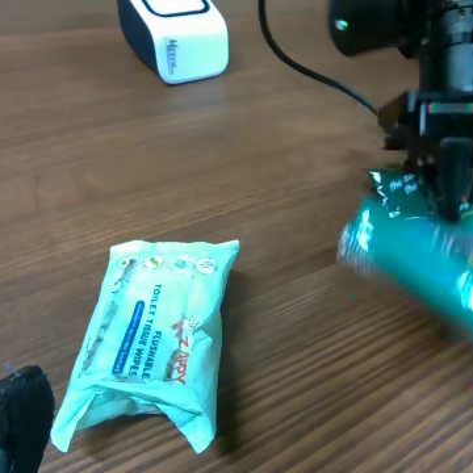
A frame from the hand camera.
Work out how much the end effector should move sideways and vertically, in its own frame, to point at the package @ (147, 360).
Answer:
You'd move 6 cm left and 7 cm down.
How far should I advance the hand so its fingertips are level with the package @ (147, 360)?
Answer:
About 8 cm.
